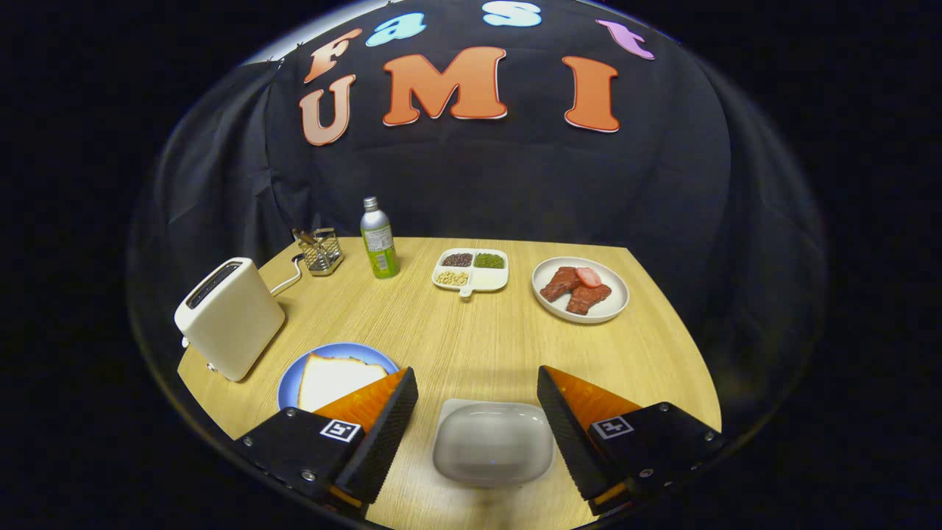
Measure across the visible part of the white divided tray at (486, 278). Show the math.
True size ≈ 16.2 cm
Edges: (432, 272), (508, 272)
Size in the image = 508 - 432 = 76 px
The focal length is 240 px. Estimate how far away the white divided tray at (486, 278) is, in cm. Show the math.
Depth = focal length × true size / size in the image = 240 × 16.2 / 76 = 51.2 cm
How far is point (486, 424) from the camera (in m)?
0.24
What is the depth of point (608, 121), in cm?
44.5
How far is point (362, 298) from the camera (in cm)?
45.7
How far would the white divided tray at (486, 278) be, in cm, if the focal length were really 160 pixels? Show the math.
Depth = focal length × true size / size in the image = 160 × 16.2 / 76 = 34.1 cm
